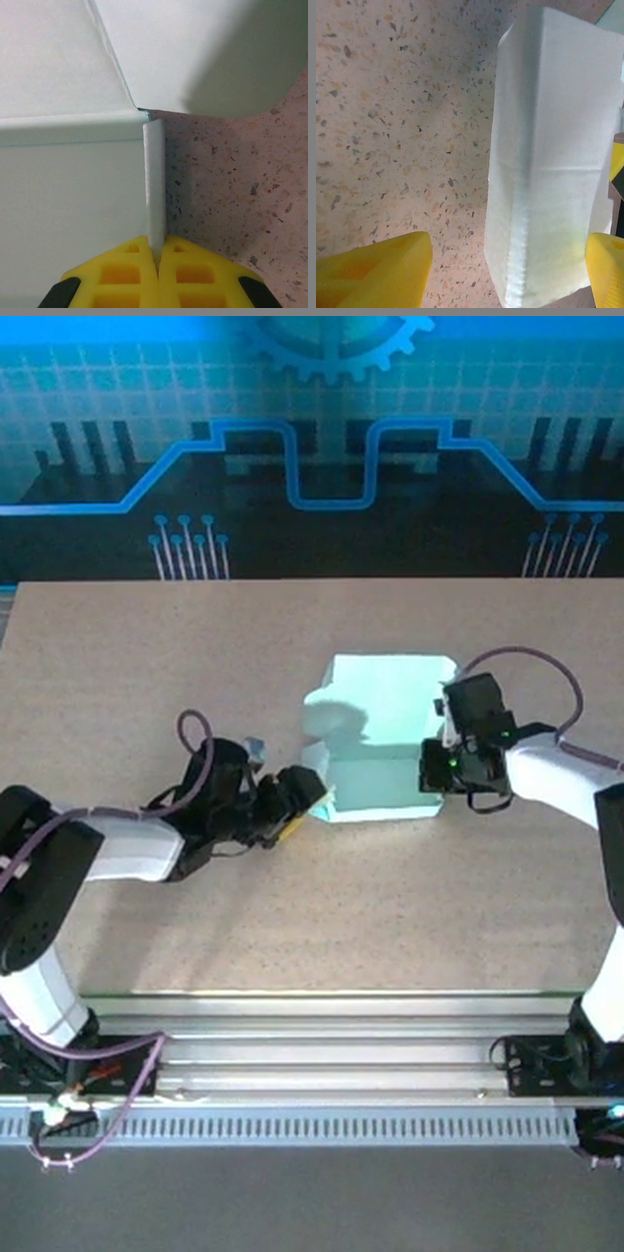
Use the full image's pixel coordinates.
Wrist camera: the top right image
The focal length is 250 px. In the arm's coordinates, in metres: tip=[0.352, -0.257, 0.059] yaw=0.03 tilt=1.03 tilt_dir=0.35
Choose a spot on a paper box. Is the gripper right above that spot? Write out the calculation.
Paper box: at (556, 160)
Going straight down, the gripper lands at: (508, 245)
Error right in the picture ~ 0.012 m
Error up in the picture ~ 0.032 m
Picture right, in the arm's axes = (cos(yaw), sin(yaw)) = (cos(0.03), sin(0.03)) = (1.000, 0.030)
Picture up, in the arm's axes = (-sin(yaw), cos(yaw)) = (-0.030, 1.000)
Move = error right * picture right + error up * picture up = 0.012 * (1.000, 0.030) + 0.032 * (-0.030, 1.000) = (0.011, 0.032) m
New position = tip + move = (0.352, -0.257) + (0.011, 0.032) = (0.363, -0.225) m
Length of the move = sqrt(0.011**2 + 0.032**2) = 0.034 m
Lined up (within 0.02 m)? 0.034 >= 0.02, so no
